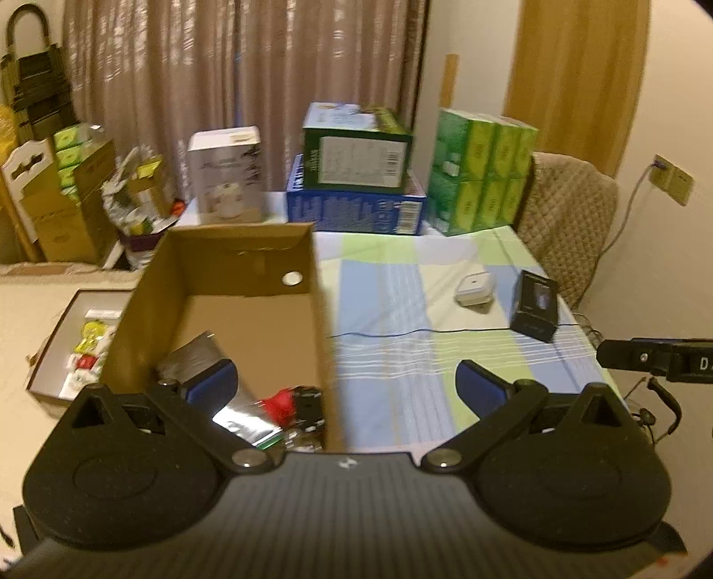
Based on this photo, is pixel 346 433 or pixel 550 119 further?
pixel 550 119

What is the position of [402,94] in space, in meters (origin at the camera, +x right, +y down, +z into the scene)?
(0.254, -0.872, 1.362)

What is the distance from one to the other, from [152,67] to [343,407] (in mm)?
1707

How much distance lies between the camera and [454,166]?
611mm

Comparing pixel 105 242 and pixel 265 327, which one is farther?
pixel 105 242

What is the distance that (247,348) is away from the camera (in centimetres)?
42.9

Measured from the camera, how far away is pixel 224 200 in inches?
24.19

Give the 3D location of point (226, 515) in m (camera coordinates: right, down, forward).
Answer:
(-0.020, 0.039, 0.042)

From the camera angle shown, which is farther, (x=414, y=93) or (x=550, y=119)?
(x=414, y=93)

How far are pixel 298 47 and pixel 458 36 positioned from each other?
72.9 cm

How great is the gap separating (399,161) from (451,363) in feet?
1.212

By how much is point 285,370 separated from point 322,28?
1479mm

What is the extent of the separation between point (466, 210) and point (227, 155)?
1.651ft

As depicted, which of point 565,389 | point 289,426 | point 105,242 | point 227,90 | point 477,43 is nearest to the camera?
point 289,426

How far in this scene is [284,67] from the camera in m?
1.265

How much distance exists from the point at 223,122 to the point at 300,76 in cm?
42.5

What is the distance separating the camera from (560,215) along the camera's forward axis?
0.808 m

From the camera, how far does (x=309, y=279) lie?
506 millimetres

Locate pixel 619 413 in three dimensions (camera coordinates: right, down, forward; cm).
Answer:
(7.3, 3.5, 6.2)

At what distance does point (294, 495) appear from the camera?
0.049 m

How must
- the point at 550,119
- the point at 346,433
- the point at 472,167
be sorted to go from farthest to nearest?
the point at 550,119, the point at 472,167, the point at 346,433

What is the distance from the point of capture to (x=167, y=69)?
3.866 ft

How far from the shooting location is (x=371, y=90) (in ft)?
4.482
